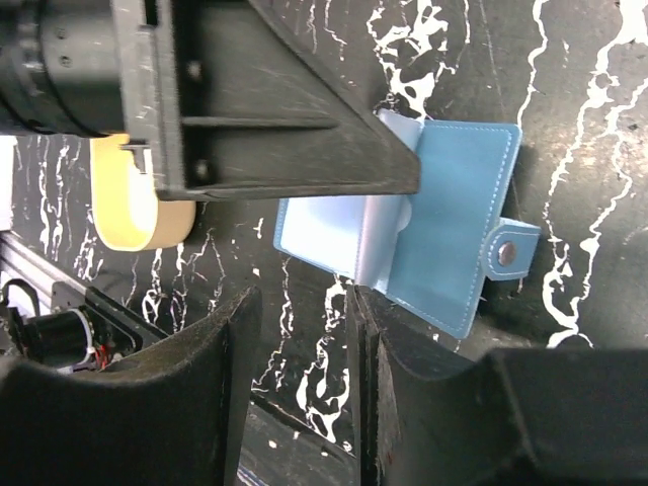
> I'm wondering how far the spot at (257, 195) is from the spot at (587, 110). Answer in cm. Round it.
16 centimeters
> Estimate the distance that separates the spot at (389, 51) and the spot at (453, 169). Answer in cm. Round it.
9 centimeters
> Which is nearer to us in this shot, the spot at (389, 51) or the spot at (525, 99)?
the spot at (525, 99)
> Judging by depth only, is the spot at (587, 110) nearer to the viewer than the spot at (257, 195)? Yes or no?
no
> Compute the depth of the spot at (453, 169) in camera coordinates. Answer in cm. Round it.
20 centimeters
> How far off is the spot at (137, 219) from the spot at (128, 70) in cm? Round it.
29 centimeters
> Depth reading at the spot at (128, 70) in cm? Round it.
11 centimeters
